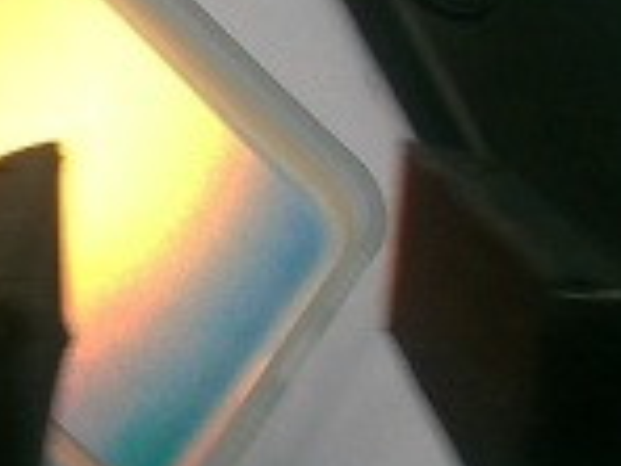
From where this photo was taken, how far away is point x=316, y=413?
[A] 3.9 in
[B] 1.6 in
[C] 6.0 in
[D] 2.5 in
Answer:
C
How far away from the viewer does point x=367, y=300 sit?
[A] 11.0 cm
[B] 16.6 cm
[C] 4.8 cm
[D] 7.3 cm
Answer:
B
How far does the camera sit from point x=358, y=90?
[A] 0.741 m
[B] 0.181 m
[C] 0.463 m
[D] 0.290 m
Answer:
B
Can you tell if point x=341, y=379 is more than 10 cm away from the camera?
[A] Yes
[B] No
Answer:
A
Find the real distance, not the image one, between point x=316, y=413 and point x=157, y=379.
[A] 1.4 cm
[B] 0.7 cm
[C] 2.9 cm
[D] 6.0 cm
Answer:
C
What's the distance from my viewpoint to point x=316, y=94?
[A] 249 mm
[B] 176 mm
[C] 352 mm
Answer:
B
